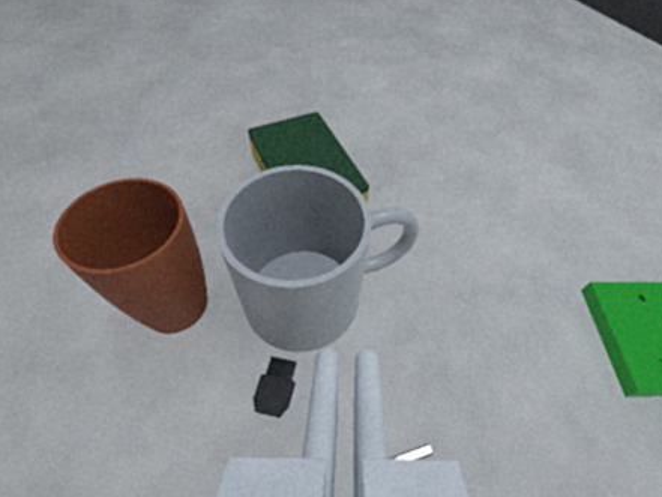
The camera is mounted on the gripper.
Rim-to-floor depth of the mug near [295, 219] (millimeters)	82 millimetres
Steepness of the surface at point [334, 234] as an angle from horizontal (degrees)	90 degrees
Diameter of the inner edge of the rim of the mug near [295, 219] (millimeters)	71 millimetres
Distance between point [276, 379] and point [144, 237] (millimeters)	115 millimetres
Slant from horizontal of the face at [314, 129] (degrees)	0 degrees
